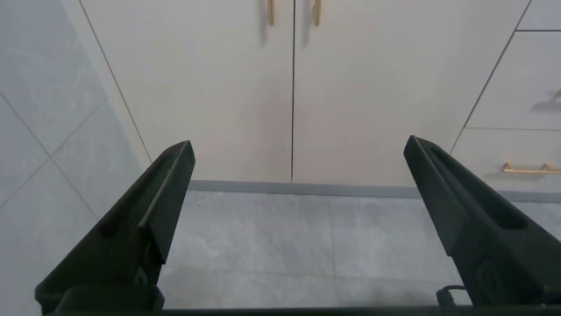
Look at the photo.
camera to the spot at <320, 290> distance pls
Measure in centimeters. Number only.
78.8
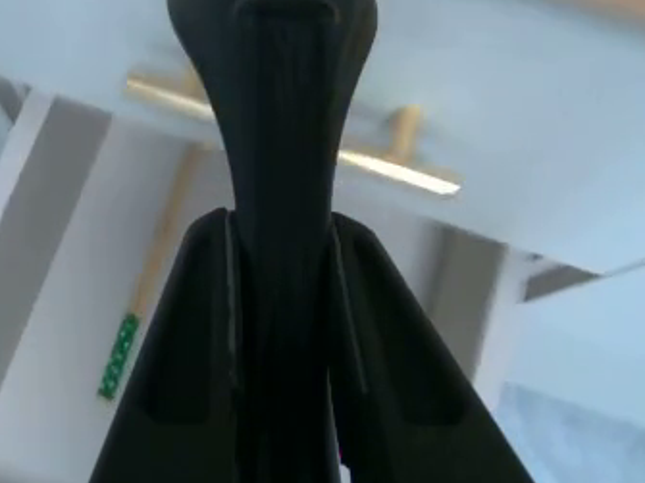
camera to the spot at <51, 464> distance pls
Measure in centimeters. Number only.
50.0
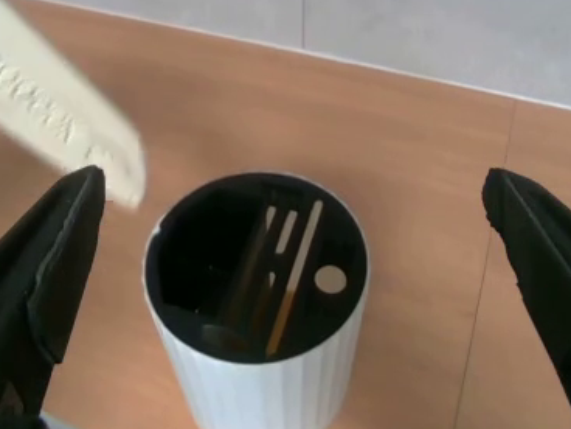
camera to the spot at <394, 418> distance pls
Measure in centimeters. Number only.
47.7
